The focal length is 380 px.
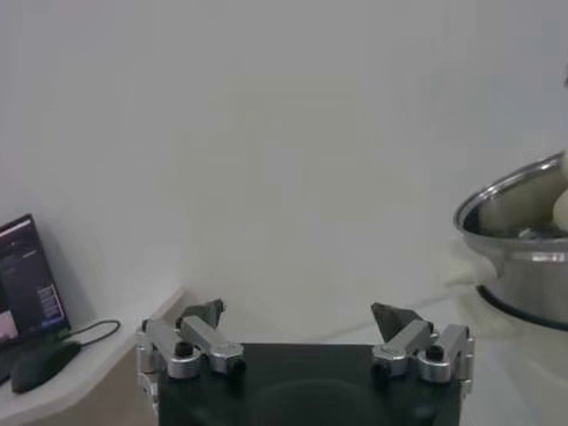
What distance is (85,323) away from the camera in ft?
2.706

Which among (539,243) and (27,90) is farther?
(27,90)

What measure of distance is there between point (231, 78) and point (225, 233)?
29.1cm

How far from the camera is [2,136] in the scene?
78.9cm

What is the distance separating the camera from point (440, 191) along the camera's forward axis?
2.201 feet

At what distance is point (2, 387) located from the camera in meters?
0.584

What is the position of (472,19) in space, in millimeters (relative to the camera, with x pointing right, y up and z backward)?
(304, 312, -610)

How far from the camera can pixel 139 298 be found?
0.797 metres

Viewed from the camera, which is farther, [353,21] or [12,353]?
[12,353]

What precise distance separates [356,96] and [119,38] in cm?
45.9

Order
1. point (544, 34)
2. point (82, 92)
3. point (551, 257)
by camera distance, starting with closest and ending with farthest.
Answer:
point (551, 257) → point (544, 34) → point (82, 92)

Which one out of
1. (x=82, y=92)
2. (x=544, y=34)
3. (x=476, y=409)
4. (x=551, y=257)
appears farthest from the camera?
(x=82, y=92)

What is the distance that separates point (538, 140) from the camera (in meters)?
0.626

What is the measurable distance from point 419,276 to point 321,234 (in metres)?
0.197

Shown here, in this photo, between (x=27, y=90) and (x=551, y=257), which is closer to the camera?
(x=551, y=257)

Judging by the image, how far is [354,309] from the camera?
730 millimetres

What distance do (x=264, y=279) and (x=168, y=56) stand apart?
18.10 inches

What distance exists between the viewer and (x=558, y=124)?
24.24 inches

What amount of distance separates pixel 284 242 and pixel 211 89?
31.6 cm

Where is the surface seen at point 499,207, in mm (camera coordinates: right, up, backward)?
(253, 6, -444)

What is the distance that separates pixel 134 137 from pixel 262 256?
1.119ft

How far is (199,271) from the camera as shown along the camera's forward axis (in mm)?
767

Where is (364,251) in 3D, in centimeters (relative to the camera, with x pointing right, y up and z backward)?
(15.1, -7.2, -71.0)
